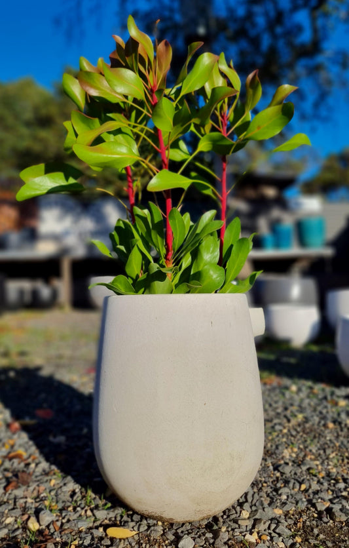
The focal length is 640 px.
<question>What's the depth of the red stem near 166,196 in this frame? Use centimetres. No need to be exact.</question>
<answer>~109cm.</answer>
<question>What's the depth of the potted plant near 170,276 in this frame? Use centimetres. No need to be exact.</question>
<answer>~107cm.</answer>
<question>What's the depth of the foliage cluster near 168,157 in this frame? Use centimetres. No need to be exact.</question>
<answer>~107cm.</answer>
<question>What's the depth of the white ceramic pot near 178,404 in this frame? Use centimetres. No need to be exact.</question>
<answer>~97cm.</answer>
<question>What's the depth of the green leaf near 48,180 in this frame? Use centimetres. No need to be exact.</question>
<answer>~109cm.</answer>
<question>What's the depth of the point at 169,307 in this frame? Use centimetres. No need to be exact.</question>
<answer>~99cm.</answer>
